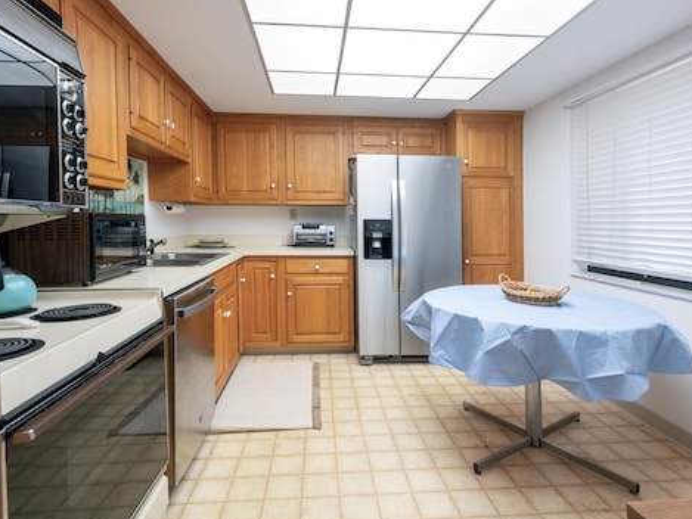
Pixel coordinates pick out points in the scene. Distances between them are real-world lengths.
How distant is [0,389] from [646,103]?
3099 mm

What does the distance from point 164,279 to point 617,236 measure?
2.73m

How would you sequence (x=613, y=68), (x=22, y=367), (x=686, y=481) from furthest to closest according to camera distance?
1. (x=613, y=68)
2. (x=686, y=481)
3. (x=22, y=367)

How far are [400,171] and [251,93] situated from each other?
1.36 m

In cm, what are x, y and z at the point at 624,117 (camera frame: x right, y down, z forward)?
(177, -91, 236)

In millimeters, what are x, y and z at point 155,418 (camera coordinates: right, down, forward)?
(-704, 586, 1404)

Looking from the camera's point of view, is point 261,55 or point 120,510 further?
point 261,55

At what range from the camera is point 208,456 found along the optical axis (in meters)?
1.93

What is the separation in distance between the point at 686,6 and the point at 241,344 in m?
3.47

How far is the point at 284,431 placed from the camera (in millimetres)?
2153

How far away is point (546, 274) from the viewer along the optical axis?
3191 millimetres

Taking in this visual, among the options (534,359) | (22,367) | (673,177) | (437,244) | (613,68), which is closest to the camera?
(22,367)

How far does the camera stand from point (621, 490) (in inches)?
65.6

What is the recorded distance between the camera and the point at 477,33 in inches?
80.4

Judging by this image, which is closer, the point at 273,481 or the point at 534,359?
the point at 534,359

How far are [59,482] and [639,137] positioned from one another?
309 cm

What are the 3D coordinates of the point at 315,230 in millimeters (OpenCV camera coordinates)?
(-307, -293, 3762)

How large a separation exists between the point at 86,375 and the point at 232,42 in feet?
6.26

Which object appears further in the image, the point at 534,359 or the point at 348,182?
the point at 348,182

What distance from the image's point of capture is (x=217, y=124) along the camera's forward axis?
3485 millimetres

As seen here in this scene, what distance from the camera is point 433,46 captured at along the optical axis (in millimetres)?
2179

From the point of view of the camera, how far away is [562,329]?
140cm

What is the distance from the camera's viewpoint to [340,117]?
357 cm
